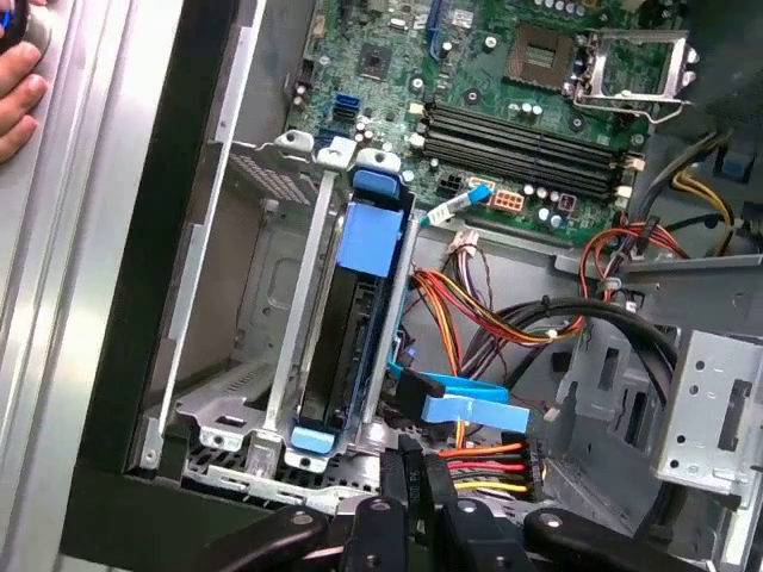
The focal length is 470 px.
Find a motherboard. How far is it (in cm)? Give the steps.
Pixel: (457, 86)
Edge pixels: (304, 60), (647, 128)
Span in pixels = sqrt((647 - 304)**2 + (128 - 60)**2) = 350 px
Physical span ~ 24.1 cm
Depth = focal length * physical span / span in pixels = 470 * 24.1 / 350 = 32.4 cm
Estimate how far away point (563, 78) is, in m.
0.324
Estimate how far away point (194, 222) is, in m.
0.177
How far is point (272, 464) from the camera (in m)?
0.190
